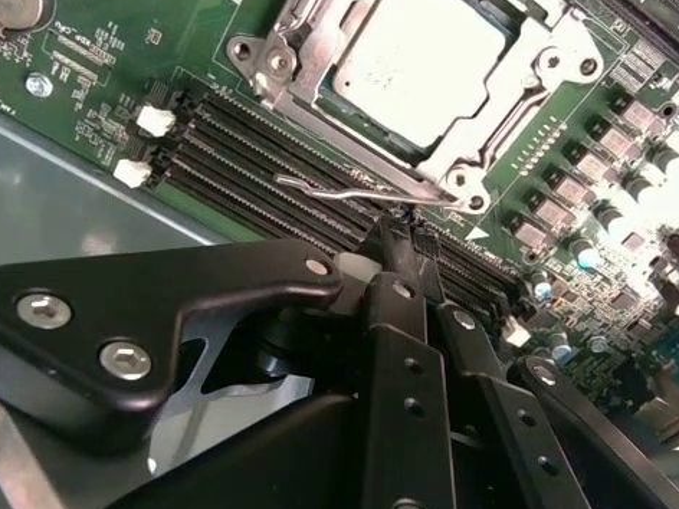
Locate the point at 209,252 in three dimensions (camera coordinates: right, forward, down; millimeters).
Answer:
(-23, 104, 0)

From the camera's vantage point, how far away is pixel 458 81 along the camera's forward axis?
0.177 m

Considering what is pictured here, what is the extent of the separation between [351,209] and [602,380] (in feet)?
0.441

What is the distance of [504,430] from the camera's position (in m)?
0.087

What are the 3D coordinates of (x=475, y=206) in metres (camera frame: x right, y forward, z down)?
(0.049, 0.205, -0.017)

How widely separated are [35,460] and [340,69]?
142 millimetres

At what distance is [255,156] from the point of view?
0.198 meters

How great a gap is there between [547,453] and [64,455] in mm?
68

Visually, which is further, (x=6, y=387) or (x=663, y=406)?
(x=663, y=406)

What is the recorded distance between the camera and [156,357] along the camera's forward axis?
0.075 meters

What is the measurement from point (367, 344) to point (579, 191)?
0.126 meters

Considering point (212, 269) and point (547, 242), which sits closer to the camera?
point (212, 269)

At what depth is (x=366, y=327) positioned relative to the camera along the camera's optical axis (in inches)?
4.20

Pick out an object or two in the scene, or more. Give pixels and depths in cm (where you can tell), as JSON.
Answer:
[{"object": "cpu cover", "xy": [553, 69], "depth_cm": 17.5}, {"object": "thin wire locking lever", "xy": [331, 194]}]

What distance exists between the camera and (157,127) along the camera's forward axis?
17.9 centimetres

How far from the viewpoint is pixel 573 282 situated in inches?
8.58

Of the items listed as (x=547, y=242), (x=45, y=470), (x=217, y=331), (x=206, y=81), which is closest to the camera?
(x=45, y=470)

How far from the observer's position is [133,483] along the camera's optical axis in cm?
6.9
